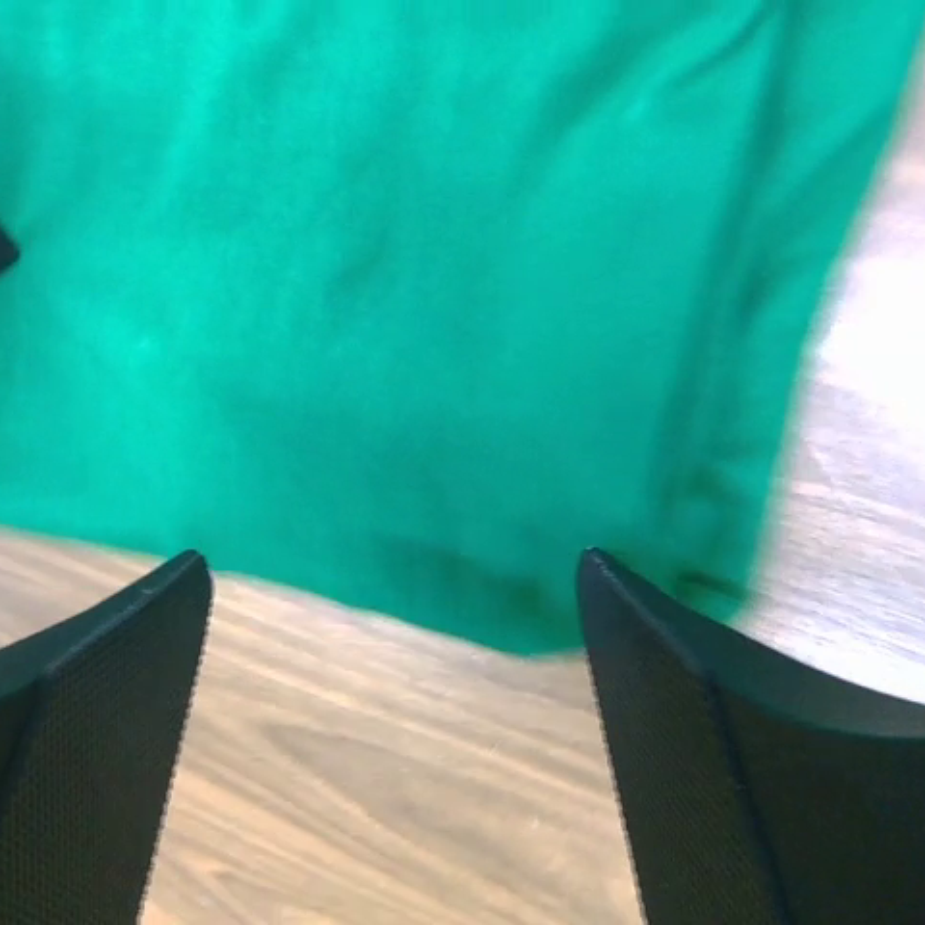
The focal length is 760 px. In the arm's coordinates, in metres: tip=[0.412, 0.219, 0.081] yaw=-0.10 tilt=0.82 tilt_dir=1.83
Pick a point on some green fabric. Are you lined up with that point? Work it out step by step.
Green fabric: at (403, 303)
Going straight down, the gripper lands at: (482, 509)
Gap right in the image ≈ -0.022 m
Gap up in the image ≈ 0.057 m
Image right, in the arm's axes = (cos(yaw), sin(yaw)) = (cos(-0.10), sin(-0.10)) = (0.995, -0.100)
Image up, in the arm's axes = (-sin(yaw), cos(yaw)) = (0.100, 0.995)
Move = gap right × image right + gap up × image up = -0.022 × (0.995, -0.100) + 0.057 × (0.100, 0.995) = (-0.016, 0.059) m
New position = tip + move = (0.412, 0.219) + (-0.016, 0.059) = (0.396, 0.278) m
Length of the move = √((-0.016)² + 0.059²) = 0.061 m
Lined up (within 0.02 m)? 0.061 ≥ 0.02, so no
